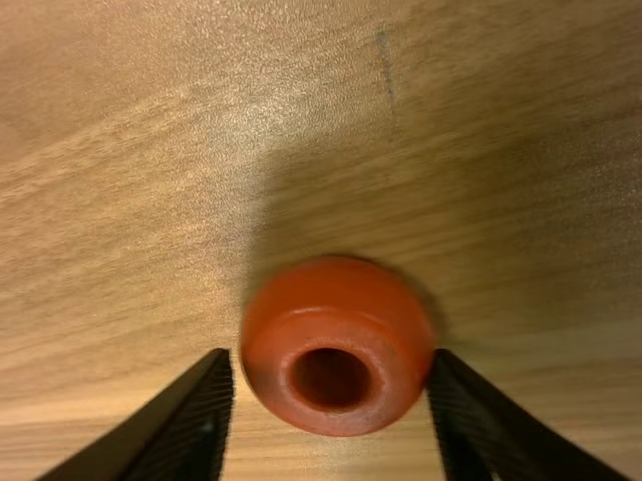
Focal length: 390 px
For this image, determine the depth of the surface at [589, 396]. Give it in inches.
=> 3.9 inches
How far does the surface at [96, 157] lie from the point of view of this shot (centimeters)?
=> 8.6 centimeters
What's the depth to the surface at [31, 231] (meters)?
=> 0.098 meters
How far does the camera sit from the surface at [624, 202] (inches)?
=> 3.0 inches
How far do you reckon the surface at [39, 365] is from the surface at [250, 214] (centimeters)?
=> 9.2 centimeters
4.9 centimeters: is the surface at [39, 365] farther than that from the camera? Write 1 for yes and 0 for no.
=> 1
